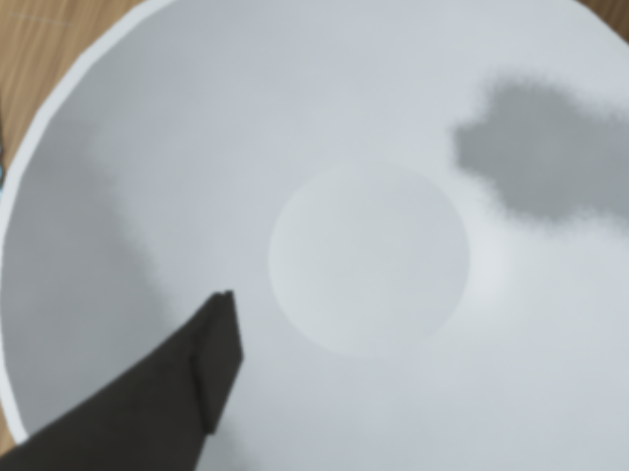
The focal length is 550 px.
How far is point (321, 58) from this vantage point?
17.5 centimetres

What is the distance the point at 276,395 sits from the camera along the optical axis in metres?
0.213

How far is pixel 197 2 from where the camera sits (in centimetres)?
13.8

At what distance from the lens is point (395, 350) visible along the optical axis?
0.710 ft

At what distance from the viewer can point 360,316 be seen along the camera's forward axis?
0.706 ft

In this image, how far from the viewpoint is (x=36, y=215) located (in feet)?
0.506

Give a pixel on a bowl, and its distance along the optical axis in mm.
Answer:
[377, 277], 212 mm

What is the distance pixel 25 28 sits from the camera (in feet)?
0.696
